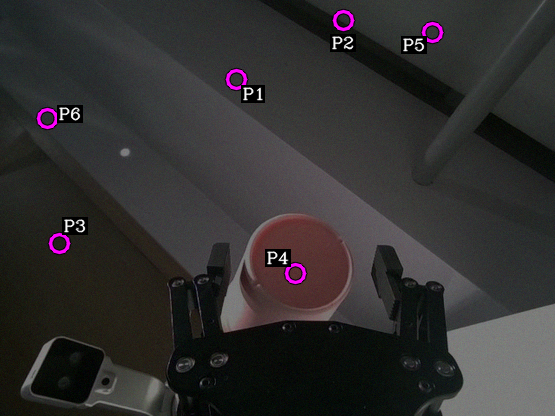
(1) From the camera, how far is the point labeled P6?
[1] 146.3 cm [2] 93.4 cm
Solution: [1]
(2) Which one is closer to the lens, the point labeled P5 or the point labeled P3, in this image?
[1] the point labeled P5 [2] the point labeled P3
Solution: [1]
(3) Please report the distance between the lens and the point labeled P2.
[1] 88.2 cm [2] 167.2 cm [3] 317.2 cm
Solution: [1]
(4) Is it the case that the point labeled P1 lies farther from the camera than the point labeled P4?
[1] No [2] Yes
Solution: [2]
